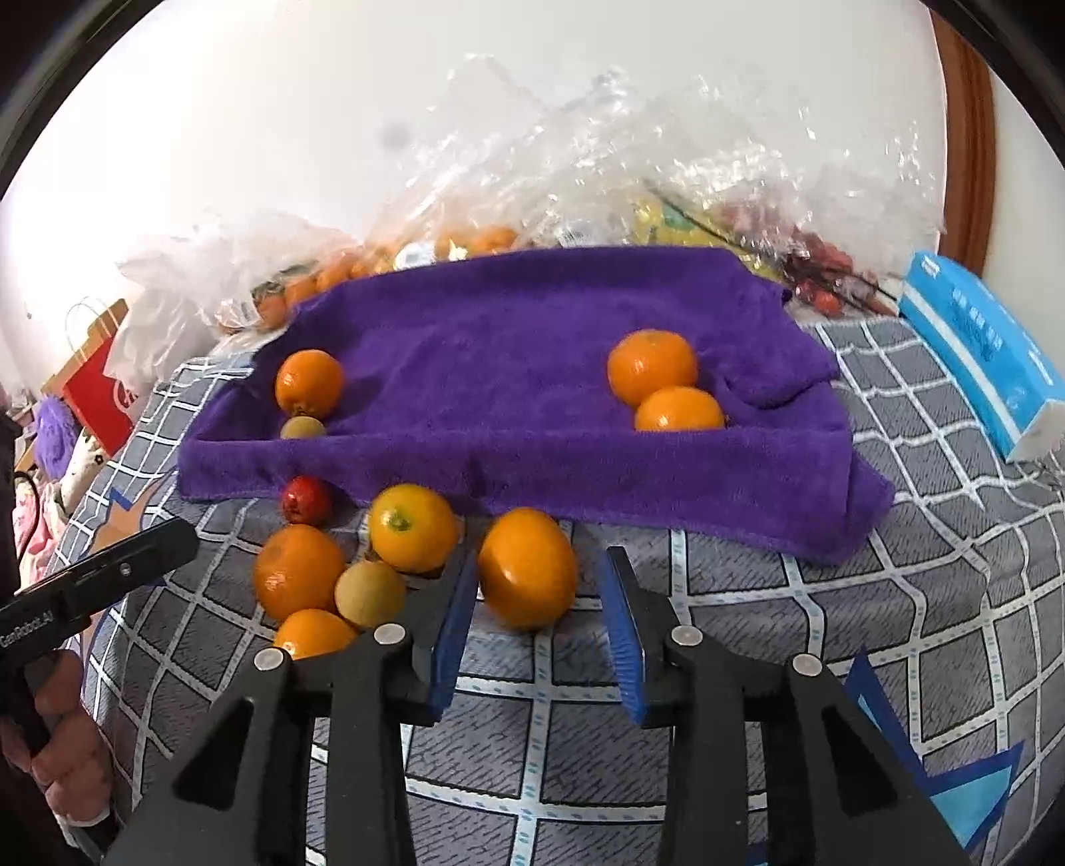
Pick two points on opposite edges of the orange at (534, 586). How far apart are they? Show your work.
True size ~ 3.8 cm
Opposite edges: (503, 515), (551, 626)
Apparent size = sqrt((551 - 503)**2 + (626 - 515)**2) = 121 px
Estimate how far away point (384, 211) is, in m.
0.351
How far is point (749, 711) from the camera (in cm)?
6.2
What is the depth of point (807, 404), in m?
0.146
